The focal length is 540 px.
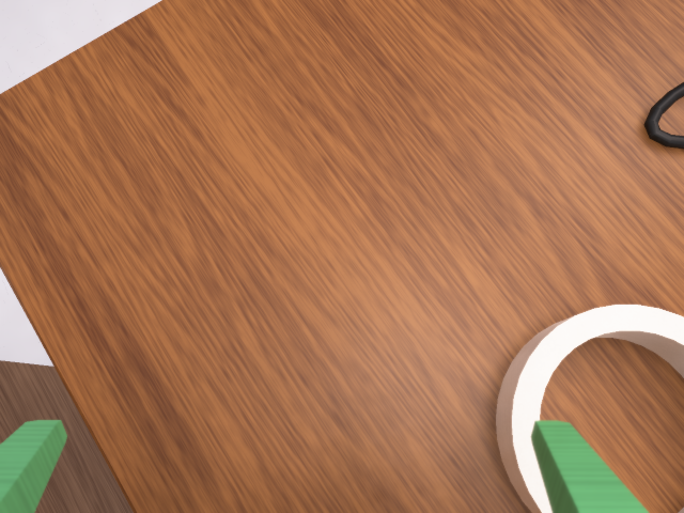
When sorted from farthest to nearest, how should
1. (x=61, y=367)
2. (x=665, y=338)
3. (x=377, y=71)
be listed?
1. (x=377, y=71)
2. (x=61, y=367)
3. (x=665, y=338)

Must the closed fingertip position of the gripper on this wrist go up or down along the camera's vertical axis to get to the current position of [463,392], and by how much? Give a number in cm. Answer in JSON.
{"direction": "down", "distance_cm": 2.3}

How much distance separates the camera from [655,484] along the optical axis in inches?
8.61

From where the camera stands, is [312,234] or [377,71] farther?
[377,71]

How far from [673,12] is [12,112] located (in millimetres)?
335

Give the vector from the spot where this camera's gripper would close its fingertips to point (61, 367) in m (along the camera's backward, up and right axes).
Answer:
(-0.128, -0.014, -0.113)

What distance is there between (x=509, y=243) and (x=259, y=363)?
0.405ft

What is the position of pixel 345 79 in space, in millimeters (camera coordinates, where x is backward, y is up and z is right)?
(-269, 88, 2)

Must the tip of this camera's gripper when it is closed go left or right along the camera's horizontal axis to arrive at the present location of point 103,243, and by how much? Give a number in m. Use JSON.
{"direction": "left", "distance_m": 0.101}

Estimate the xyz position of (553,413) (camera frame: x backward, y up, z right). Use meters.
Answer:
(-0.227, -0.065, 0.088)

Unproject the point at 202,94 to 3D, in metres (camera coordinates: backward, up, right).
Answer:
(-0.269, 0.080, -0.069)

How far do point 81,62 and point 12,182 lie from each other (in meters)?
0.07

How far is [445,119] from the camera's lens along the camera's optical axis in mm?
262

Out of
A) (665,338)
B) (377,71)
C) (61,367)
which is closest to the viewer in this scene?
(665,338)

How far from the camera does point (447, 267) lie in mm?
243

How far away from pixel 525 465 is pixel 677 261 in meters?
0.12

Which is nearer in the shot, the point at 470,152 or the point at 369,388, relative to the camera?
the point at 369,388

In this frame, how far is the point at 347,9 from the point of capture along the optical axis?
11.00 inches

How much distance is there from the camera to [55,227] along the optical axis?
0.25m

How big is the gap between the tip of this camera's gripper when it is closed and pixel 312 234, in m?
0.15

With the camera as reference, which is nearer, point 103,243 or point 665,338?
point 665,338

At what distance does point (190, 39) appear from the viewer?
0.909 feet

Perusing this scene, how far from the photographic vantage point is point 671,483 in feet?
0.72

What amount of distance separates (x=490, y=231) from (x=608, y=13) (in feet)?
0.44

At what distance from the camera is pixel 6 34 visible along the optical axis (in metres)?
1.28

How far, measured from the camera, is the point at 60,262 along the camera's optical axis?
0.25 meters

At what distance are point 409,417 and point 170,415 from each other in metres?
0.10
